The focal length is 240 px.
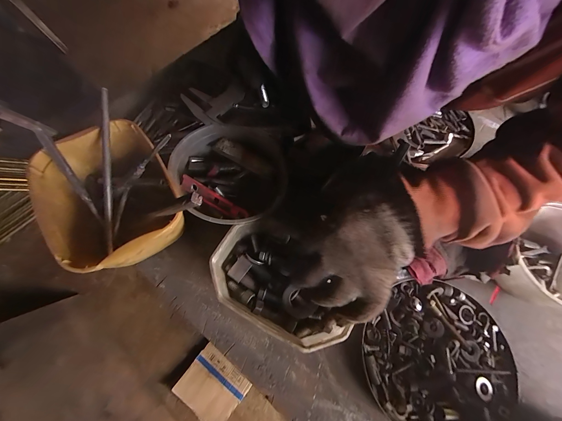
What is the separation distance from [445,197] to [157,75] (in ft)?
1.807

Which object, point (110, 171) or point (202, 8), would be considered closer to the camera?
point (110, 171)

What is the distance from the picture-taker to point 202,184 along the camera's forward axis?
347mm

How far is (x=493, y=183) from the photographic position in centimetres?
22.3

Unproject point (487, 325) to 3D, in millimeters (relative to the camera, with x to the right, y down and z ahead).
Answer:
(271, 151, 317)

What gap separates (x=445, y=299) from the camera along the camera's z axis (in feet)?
1.077

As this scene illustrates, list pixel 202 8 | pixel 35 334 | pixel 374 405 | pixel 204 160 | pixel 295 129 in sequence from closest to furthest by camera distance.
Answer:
pixel 374 405, pixel 204 160, pixel 295 129, pixel 35 334, pixel 202 8

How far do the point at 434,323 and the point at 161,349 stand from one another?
944mm

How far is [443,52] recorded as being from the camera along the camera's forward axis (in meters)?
0.159

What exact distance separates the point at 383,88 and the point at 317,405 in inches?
14.04

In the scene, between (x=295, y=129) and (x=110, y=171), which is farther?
(x=295, y=129)

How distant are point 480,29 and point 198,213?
11.33 inches

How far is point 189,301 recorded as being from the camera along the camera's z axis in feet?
1.094

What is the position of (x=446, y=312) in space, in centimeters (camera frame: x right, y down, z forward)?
(21.8, 13.5, 31.9)

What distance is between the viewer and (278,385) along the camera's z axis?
297 mm

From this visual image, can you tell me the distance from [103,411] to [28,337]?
1.135ft

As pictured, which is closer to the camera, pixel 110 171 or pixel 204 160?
pixel 110 171

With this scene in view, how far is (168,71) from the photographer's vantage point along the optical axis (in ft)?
1.618

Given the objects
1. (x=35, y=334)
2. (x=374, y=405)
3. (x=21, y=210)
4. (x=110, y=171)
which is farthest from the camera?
(x=21, y=210)

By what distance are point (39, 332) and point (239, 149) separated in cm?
97.9

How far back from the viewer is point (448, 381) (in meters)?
0.289

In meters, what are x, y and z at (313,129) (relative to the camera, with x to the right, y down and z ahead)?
(0.059, -0.146, 0.435)

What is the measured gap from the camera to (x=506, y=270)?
0.306 metres
